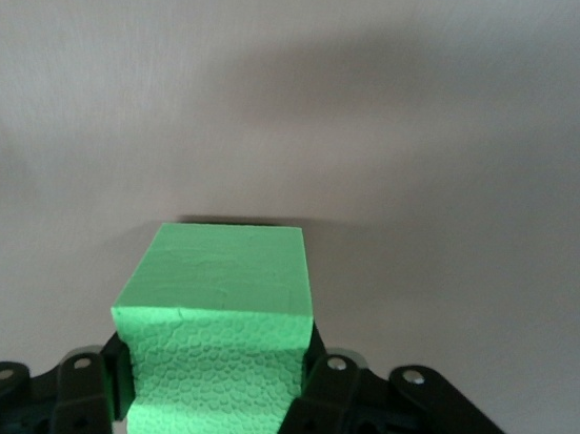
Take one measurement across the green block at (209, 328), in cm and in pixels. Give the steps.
Real size ≈ 6.0 cm
Opposite edges: (117, 328), (311, 328)
Size in the image = 311 − 117 = 194 px
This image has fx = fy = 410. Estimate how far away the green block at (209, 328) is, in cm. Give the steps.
Distance = focal length × real size ÷ size in the image = 410 × 6.0 ÷ 194 = 12.7 cm
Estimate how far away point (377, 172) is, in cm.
17.8
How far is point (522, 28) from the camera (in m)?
0.158
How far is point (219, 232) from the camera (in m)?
0.168
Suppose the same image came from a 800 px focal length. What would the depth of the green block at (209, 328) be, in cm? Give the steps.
Distance = focal length × real size ÷ size in the image = 800 × 6.0 ÷ 194 = 24.7 cm
